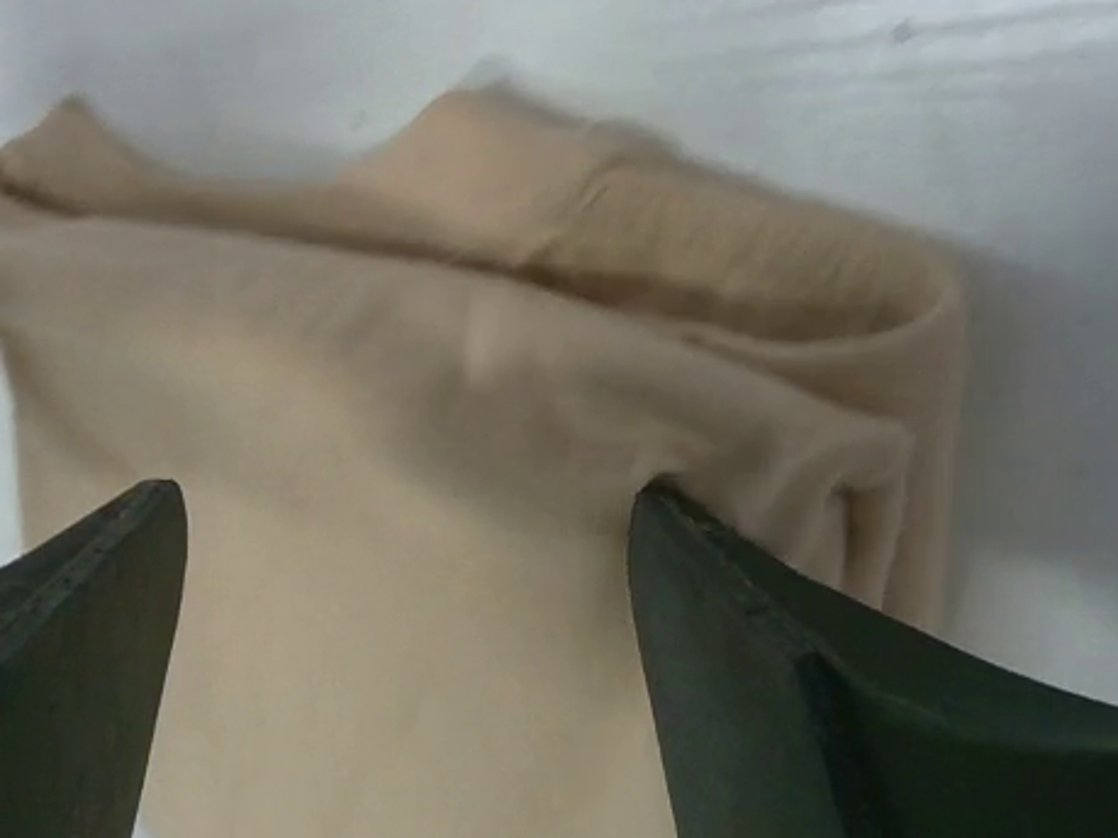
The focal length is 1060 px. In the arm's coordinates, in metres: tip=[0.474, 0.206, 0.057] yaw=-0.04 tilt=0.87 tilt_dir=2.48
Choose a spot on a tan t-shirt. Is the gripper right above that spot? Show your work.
Tan t-shirt: pixel (449, 356)
Where the gripper would land: (506, 455)
Error right in the picture ≈ -0.014 m
Error up in the picture ≈ 0.011 m
Picture right, in the arm's axes = (cos(yaw), sin(yaw)) = (cos(-0.04), sin(-0.04)) = (0.999, -0.040)
Picture up, in the arm's axes = (-sin(yaw), cos(yaw)) = (0.040, 0.999)
Move = error right * picture right + error up * picture up = -0.014 * (0.999, -0.040) + 0.011 * (0.040, 0.999) = (-0.014, 0.012) m
Target = tip + move = (0.474, 0.206) + (-0.014, 0.012) = (0.460, 0.218) m
Length of the move = sqrt((-0.014)^2 + 0.012^2) = 0.018 m
Lined up (within 0.02 m)? 0.018 < 0.02, so yes
